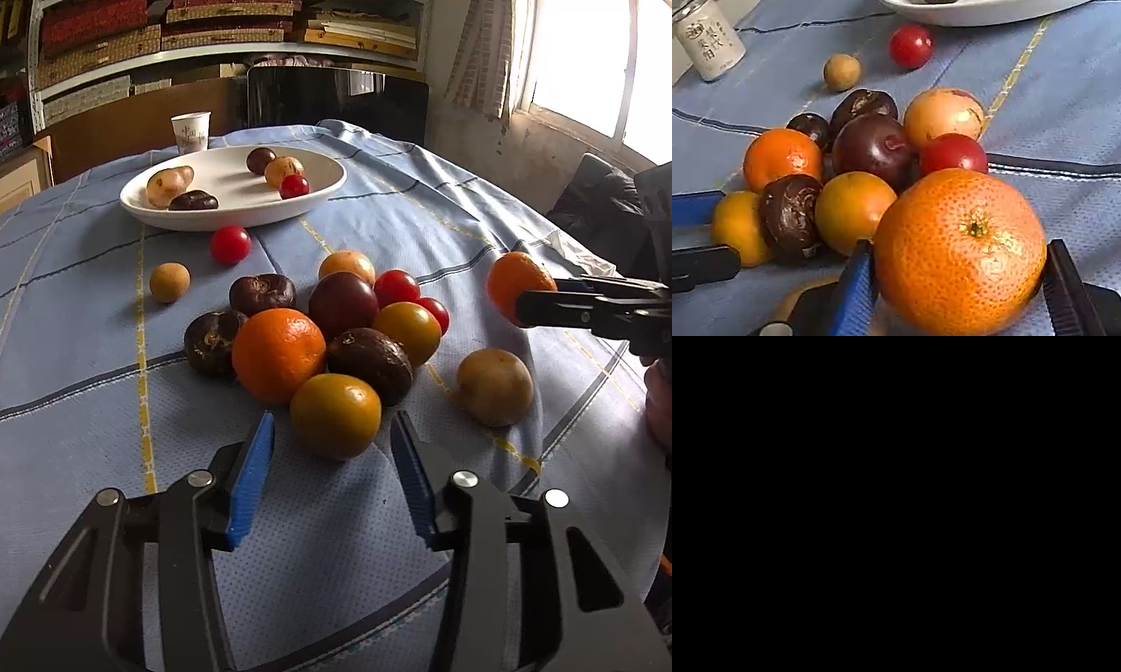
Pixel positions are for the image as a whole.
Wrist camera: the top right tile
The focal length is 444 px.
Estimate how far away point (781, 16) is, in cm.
55.1
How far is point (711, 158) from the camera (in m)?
0.320
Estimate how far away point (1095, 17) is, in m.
0.284
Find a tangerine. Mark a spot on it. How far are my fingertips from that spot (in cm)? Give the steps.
Where the fingertips would meet: at (966, 261), depth ≈ 12.9 cm
Tangerine: at (960, 217), depth ≈ 10.8 cm
Forward = object depth - fingertip depth = 10.8 - 12.9 = -2.1 cm
Right of the fingertips ≈ -0.2 cm
Down from the fingertips ≈ -1.7 cm
Distance = √(forward² + right² + down²) = √((-2.1)² + (-0.2)² + (-1.7)²) = 2.7 cm
